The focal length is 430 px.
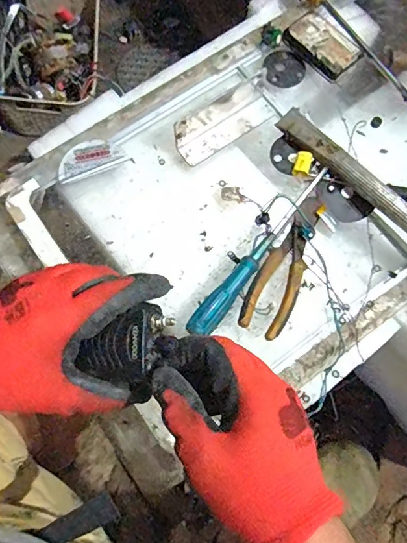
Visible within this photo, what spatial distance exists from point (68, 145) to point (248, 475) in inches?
17.40

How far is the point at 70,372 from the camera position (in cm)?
29.0

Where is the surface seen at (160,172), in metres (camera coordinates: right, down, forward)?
(-0.053, -0.121, 0.525)

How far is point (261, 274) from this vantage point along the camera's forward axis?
46.9 cm

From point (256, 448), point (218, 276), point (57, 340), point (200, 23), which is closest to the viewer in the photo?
point (256, 448)

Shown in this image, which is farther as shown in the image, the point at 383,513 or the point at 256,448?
the point at 383,513

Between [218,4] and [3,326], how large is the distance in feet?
2.788

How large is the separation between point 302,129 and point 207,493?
1.384ft

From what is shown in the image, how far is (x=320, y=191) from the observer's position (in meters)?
0.510

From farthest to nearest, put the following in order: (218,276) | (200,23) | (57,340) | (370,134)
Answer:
(200,23), (370,134), (218,276), (57,340)

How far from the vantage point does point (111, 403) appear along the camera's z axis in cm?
30.1

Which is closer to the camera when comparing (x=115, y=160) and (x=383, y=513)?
(x=115, y=160)

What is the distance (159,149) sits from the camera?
53.4 centimetres

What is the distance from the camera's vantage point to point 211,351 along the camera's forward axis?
0.900ft

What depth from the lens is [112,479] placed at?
708 millimetres

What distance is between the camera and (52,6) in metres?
0.874

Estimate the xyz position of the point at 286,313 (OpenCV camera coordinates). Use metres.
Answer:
(0.089, 0.045, 0.461)

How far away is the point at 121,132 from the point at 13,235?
18.3cm

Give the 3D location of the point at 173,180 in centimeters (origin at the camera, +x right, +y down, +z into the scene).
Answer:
(-3.6, -11.2, 52.3)

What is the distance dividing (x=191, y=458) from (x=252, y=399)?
49mm

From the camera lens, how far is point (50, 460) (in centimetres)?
64.8

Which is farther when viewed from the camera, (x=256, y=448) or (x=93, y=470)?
(x=93, y=470)

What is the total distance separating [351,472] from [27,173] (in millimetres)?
614
